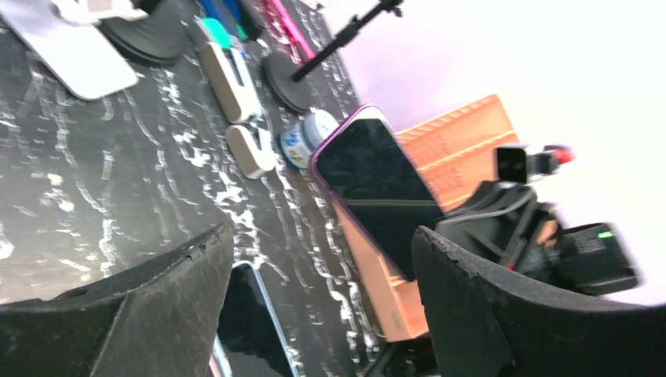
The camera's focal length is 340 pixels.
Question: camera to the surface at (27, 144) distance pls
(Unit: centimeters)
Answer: 24.4 centimeters

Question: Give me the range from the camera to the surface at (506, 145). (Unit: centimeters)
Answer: 38.0 centimeters

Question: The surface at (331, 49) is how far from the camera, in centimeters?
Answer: 51.7 centimeters

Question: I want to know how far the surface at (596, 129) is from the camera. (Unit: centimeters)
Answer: 62.7 centimeters

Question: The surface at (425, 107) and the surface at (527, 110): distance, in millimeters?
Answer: 207 millimeters

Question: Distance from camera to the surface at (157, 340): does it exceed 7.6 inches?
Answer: no

